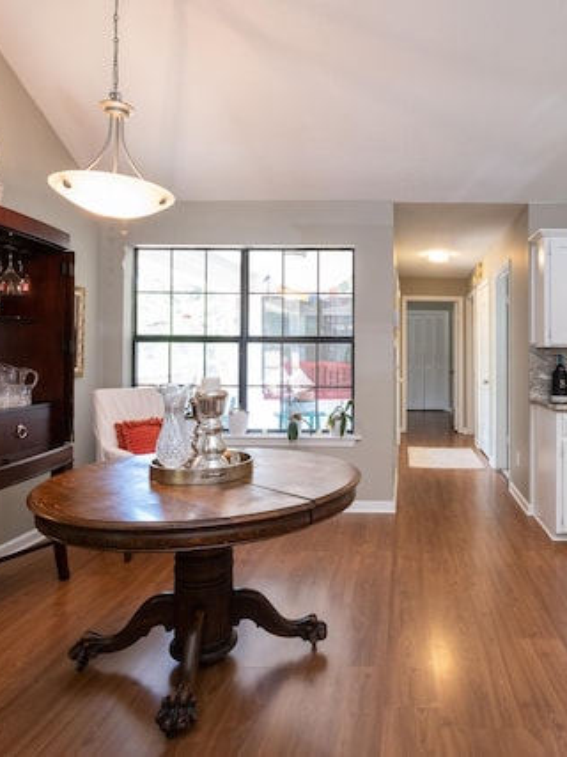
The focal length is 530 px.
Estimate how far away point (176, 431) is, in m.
1.945
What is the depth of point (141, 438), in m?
3.324
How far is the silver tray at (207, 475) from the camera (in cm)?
181.4
